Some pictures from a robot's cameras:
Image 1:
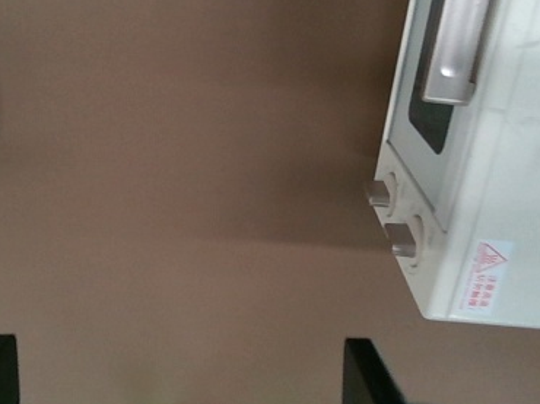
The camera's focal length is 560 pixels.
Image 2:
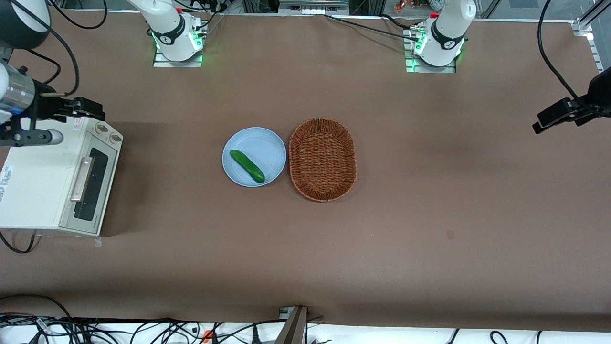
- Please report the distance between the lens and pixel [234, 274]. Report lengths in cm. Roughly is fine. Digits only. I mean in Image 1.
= 60
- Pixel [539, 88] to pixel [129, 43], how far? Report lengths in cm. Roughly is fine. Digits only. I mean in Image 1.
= 33
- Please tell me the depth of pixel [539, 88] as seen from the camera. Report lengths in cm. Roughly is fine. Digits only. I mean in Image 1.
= 31
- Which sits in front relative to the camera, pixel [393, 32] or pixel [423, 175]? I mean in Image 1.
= pixel [423, 175]
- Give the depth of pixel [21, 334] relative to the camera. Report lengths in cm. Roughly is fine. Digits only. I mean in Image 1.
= 62
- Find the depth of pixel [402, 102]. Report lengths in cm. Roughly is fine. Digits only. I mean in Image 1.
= 47
